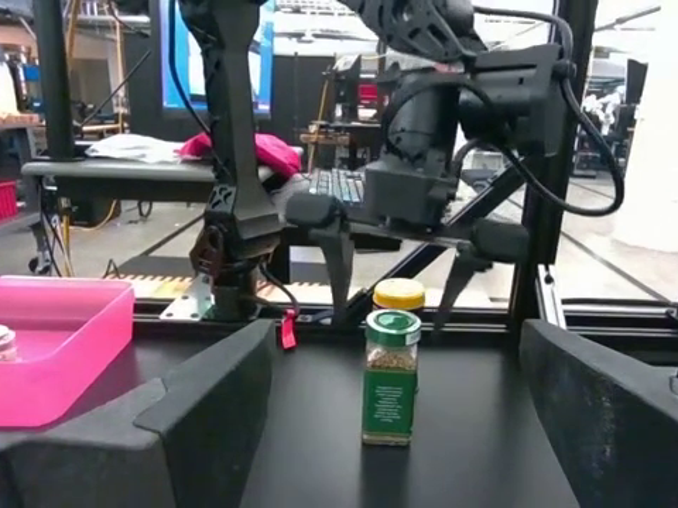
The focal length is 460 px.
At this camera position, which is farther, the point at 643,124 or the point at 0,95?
the point at 643,124

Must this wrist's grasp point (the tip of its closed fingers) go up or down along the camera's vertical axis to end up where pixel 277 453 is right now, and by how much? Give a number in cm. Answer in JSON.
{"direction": "down", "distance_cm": 14.2}

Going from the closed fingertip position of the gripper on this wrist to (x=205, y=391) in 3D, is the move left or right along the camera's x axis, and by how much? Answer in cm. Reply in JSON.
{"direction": "left", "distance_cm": 3.5}

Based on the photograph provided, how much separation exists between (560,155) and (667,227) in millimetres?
3827

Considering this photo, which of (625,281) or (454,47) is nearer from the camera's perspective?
(454,47)

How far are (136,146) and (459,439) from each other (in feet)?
3.05

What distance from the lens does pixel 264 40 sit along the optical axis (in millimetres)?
1372

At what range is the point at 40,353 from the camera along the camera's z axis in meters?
0.51

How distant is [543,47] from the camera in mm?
308

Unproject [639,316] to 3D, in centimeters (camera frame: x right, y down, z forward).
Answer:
(39.2, 8.2, 57.6)

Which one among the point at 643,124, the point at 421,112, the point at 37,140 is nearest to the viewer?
the point at 421,112

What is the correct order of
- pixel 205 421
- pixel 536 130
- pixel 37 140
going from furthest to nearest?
pixel 37 140
pixel 536 130
pixel 205 421

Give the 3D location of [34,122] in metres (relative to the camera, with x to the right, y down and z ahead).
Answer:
(-1.837, -0.799, 2.838)

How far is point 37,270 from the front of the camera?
10.055 ft

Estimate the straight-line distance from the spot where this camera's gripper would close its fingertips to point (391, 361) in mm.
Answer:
256

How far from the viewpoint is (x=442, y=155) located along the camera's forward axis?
0.34 meters

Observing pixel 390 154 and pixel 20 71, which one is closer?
pixel 390 154

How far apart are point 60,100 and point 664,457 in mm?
1093

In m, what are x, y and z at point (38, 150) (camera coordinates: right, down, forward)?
(-1.929, -0.668, 3.020)

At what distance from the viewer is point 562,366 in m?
0.09

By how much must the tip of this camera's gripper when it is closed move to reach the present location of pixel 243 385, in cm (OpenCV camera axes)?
(-3.2, 0.4, -2.4)

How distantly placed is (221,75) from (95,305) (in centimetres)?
30.2

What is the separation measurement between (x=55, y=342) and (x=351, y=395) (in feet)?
1.13

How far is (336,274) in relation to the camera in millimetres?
369

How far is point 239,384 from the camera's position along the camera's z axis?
0.271ft

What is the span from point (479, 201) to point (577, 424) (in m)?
0.44

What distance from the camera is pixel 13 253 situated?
10.249 feet
